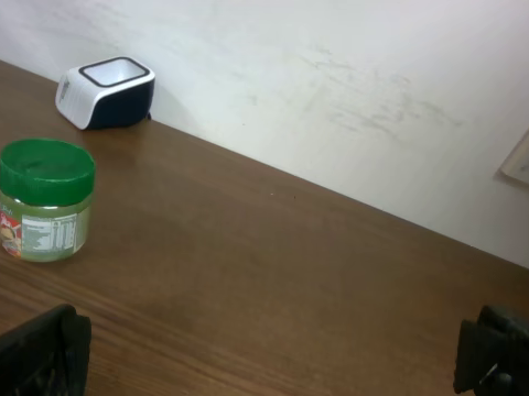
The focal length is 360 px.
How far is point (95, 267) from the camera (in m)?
0.312
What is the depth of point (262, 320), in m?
0.327
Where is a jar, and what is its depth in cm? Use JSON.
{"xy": [46, 166], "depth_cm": 26.7}
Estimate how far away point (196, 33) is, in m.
0.562
